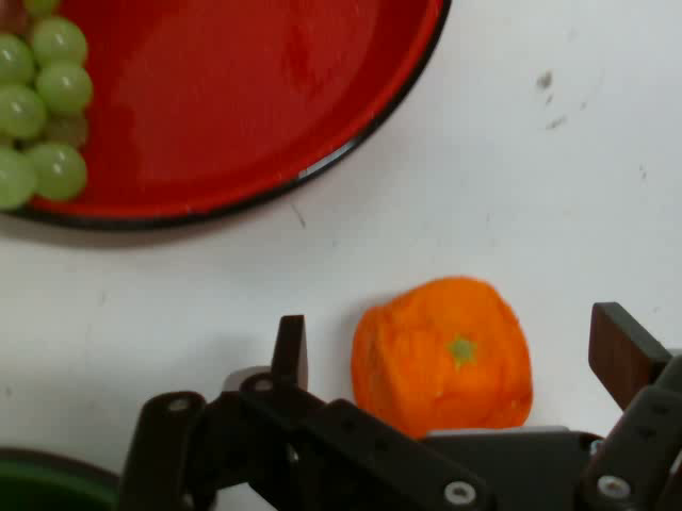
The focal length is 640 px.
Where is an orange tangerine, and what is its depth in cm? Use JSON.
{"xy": [447, 355], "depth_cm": 18.1}
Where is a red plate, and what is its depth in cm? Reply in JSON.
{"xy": [257, 96], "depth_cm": 24.7}
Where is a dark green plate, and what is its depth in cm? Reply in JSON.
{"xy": [43, 489], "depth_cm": 18.8}
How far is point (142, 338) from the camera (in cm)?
22.1
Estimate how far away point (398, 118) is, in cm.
25.1
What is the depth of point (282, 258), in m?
0.231
